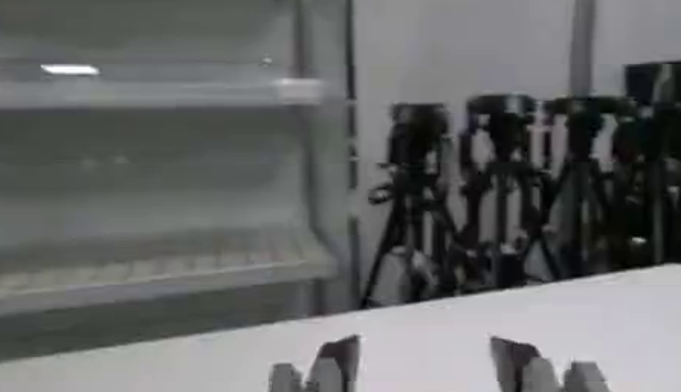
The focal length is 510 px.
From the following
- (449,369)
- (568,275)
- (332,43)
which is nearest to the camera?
(449,369)

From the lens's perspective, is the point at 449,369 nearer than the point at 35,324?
Yes

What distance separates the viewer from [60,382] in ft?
1.652

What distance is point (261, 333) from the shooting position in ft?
1.914

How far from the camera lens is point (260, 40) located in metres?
1.373

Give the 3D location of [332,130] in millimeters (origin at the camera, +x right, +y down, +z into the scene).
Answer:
(-13, -134, 1061)

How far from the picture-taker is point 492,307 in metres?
0.626

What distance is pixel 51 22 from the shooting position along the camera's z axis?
1.260 m

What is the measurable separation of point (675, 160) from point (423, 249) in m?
0.852

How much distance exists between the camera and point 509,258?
137.3cm

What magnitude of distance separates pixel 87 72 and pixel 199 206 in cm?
40.2

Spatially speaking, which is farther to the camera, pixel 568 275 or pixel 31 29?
pixel 568 275

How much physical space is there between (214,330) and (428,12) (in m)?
1.161

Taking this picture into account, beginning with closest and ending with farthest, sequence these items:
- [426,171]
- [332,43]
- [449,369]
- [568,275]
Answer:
[449,369], [332,43], [426,171], [568,275]

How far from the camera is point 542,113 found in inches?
60.47

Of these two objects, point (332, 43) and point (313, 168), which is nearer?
point (332, 43)

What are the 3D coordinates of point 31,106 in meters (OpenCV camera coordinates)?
(-0.532, -0.154, 0.948)

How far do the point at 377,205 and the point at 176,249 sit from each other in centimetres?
59.9

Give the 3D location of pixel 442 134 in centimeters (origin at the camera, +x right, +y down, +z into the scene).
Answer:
(23.1, -13.7, 112.8)

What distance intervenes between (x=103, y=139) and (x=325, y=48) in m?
0.601

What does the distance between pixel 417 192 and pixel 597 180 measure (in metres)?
0.607

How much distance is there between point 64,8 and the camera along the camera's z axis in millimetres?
1264

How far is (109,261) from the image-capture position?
112.4 centimetres
